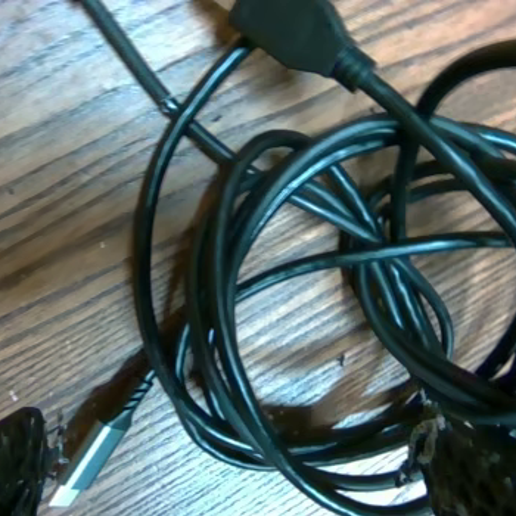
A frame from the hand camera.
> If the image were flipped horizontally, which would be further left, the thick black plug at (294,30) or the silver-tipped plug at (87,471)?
the thick black plug
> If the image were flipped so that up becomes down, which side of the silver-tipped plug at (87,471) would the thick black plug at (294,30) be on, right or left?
right
